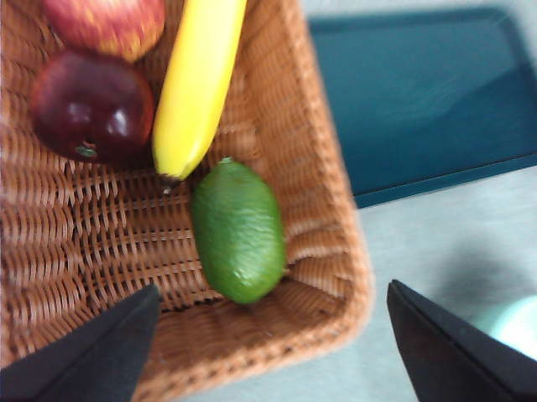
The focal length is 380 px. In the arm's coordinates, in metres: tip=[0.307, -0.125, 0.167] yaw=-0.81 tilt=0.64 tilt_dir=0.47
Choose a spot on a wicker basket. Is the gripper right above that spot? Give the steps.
Wicker basket: pixel (327, 167)
Where the gripper would land: (242, 295)
Gap right in the image: about 0.048 m
Gap up in the image: about 0.073 m
Image right, in the arm's axes = (cos(yaw), sin(yaw)) = (cos(-0.81), sin(-0.81)) = (0.689, -0.724)
Image up, in the arm's axes = (-sin(yaw), cos(yaw)) = (0.724, 0.689)
Move = gap right * image right + gap up * image up = 0.048 * (0.689, -0.724) + 0.073 * (0.724, 0.689) = (0.086, 0.016) m
New position = tip + move = (0.307, -0.125) + (0.086, 0.016) = (0.393, -0.109) m
Length of the move = sqrt(0.086^2 + 0.016^2) = 0.087 m
Lined up (within 0.02 m)? 0.087 >= 0.02, so no
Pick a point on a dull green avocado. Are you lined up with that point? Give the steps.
Dull green avocado: pixel (239, 230)
Where the gripper would land: (242, 295)
Gap right in the image: about -0.004 m
Gap up in the image: about 0.035 m
Image right, in the arm's axes = (cos(yaw), sin(yaw)) = (cos(-0.81), sin(-0.81)) = (0.689, -0.724)
Image up, in the arm's axes = (-sin(yaw), cos(yaw)) = (0.724, 0.689)
Move = gap right * image right + gap up * image up = -0.004 * (0.689, -0.724) + 0.035 * (0.724, 0.689) = (0.023, 0.027) m
New position = tip + move = (0.307, -0.125) + (0.023, 0.027) = (0.330, -0.098) m
Length of the move = sqrt(0.023^2 + 0.027^2) = 0.035 m
Lined up (within 0.02 m)? 0.035 >= 0.02, so no
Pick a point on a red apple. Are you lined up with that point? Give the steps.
Red apple: pixel (106, 21)
Where the gripper would land: (242, 295)
Gap right in the image: about -0.079 m
Gap up in the image: about 0.144 m
Image right, in the arm's axes = (cos(yaw), sin(yaw)) = (cos(-0.81), sin(-0.81)) = (0.689, -0.724)
Image up, in the arm's axes = (-sin(yaw), cos(yaw)) = (0.724, 0.689)
Move = gap right * image right + gap up * image up = -0.079 * (0.689, -0.724) + 0.144 * (0.724, 0.689) = (0.050, 0.156) m
New position = tip + move = (0.307, -0.125) + (0.050, 0.156) = (0.357, 0.031) m
Length of the move = sqrt(0.050^2 + 0.156^2) = 0.164 m
Lined up (within 0.02 m)? 0.164 >= 0.02, so no
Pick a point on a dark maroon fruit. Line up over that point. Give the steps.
Dark maroon fruit: pixel (92, 105)
Where the gripper would land: (242, 295)
Gap right in the image: about -0.082 m
Gap up in the image: about 0.096 m
Image right, in the arm's axes = (cos(yaw), sin(yaw)) = (cos(-0.81), sin(-0.81)) = (0.689, -0.724)
Image up, in the arm's axes = (-sin(yaw), cos(yaw)) = (0.724, 0.689)
Move = gap right * image right + gap up * image up = -0.082 * (0.689, -0.724) + 0.096 * (0.724, 0.689) = (0.013, 0.126) m
New position = tip + move = (0.307, -0.125) + (0.013, 0.126) = (0.320, 0.001) m
Length of the move = sqrt(0.013^2 + 0.126^2) = 0.127 m
Lined up already (within 0.02 m)? 0.127 >= 0.02, so no
